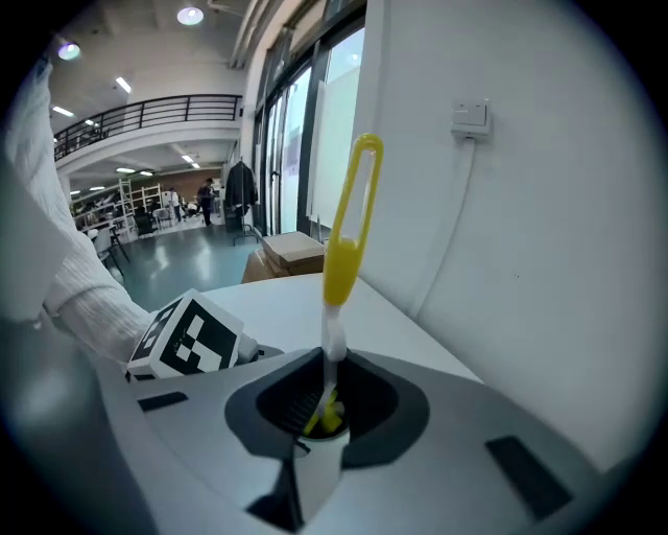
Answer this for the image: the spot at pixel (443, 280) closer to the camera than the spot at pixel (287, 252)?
yep
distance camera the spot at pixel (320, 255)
59.3 cm
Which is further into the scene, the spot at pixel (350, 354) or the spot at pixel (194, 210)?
the spot at pixel (194, 210)
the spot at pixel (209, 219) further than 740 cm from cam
nope
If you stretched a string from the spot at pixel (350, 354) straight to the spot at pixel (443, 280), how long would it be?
35.0 cm
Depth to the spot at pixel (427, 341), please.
31.7 cm
